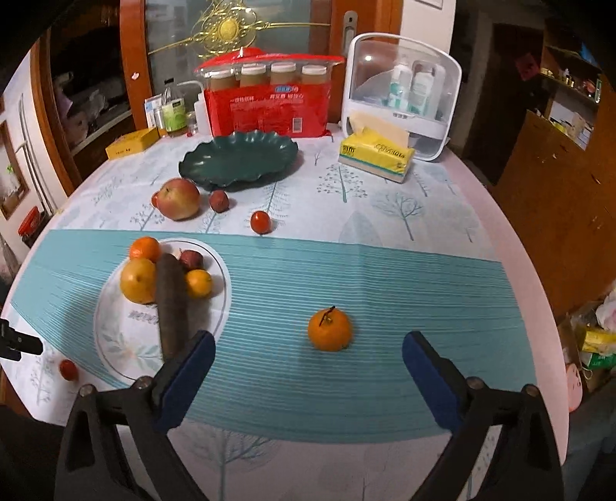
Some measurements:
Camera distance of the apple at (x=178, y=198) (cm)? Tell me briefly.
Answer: The apple at (x=178, y=198) sits 28.6 centimeters from the camera.
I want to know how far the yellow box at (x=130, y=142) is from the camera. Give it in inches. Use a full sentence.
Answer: The z-distance from the camera to the yellow box at (x=130, y=142) is 19.5 inches.
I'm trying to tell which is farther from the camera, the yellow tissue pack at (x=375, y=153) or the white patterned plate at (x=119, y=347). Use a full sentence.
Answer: As for the yellow tissue pack at (x=375, y=153) and the white patterned plate at (x=119, y=347), the farther away is the yellow tissue pack.
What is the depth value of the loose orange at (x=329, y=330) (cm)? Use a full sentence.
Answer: Measured from the camera, the loose orange at (x=329, y=330) is 19.6 centimeters away.
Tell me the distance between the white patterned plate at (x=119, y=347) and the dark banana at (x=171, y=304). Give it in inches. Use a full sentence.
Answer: The 3D distance between the white patterned plate at (x=119, y=347) and the dark banana at (x=171, y=304) comes to 4.3 inches.
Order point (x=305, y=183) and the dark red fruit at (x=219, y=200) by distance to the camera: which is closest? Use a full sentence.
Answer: Between point (x=305, y=183) and the dark red fruit at (x=219, y=200), the one closer to the camera is the dark red fruit at (x=219, y=200).
